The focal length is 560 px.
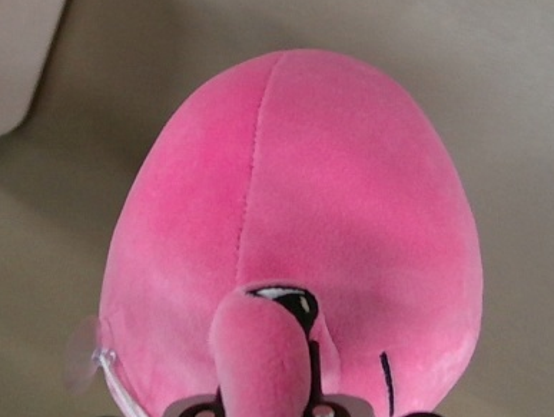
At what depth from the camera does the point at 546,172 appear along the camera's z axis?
15.69 inches

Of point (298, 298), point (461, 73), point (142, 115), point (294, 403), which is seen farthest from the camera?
point (142, 115)

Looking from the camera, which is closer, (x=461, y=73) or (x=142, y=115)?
(x=461, y=73)

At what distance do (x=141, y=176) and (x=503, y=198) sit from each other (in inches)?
11.99

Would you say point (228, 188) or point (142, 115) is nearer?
point (228, 188)

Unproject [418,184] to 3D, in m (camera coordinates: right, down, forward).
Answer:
(0.047, -0.008, 0.182)

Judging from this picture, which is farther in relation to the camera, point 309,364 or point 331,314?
point 331,314

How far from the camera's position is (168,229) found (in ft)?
0.598

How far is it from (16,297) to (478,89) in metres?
0.496

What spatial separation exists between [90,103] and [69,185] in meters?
0.084

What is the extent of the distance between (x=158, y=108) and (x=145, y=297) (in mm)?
334

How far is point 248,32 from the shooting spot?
44.1cm

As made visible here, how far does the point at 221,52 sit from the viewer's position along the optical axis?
453mm

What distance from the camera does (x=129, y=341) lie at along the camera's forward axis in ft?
0.594

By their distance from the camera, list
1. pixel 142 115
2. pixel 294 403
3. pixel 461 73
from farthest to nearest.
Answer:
pixel 142 115 > pixel 461 73 > pixel 294 403

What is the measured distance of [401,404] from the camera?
166mm

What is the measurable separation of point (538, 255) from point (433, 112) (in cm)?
13.8

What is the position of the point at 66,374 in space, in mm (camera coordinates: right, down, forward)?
(-216, 170, 597)

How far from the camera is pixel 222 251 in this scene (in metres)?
0.171

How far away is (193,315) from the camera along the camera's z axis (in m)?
0.167

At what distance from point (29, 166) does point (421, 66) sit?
1.247ft

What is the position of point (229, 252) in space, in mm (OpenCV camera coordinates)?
(-14, 13, 170)

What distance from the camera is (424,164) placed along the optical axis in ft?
0.612
